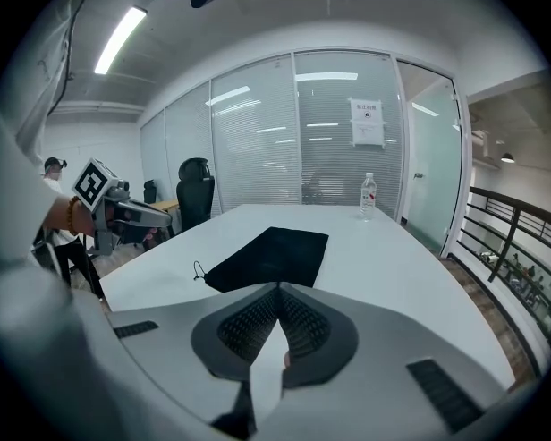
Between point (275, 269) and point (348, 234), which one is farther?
point (348, 234)

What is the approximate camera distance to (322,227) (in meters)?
0.533

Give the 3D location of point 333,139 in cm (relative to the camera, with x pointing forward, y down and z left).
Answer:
(109.1, -77.0, -54.0)

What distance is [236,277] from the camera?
293 mm

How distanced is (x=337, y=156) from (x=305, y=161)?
0.317 metres

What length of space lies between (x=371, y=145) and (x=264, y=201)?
4.133 feet

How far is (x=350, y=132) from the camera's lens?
1.020m

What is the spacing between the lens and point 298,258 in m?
0.351

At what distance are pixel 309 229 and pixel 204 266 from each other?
39.4cm

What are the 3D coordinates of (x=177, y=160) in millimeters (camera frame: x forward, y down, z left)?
(1719, -915, 1515)

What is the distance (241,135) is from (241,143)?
9.1 cm

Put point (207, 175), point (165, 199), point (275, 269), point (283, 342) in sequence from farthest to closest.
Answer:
point (165, 199) > point (207, 175) > point (275, 269) > point (283, 342)

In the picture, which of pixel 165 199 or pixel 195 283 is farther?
pixel 165 199

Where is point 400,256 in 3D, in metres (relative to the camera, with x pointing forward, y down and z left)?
(0.297, 0.106, -0.361)

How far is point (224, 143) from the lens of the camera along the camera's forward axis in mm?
1422

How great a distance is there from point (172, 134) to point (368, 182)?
8.508 ft

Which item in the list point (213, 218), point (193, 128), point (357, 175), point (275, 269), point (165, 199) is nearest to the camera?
point (275, 269)

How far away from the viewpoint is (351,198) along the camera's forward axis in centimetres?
122.5

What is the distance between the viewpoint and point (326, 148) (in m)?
1.142

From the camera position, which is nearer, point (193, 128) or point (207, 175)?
point (207, 175)

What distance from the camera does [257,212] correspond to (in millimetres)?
803

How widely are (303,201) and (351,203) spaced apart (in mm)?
501

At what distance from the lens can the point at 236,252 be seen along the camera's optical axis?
39.2cm
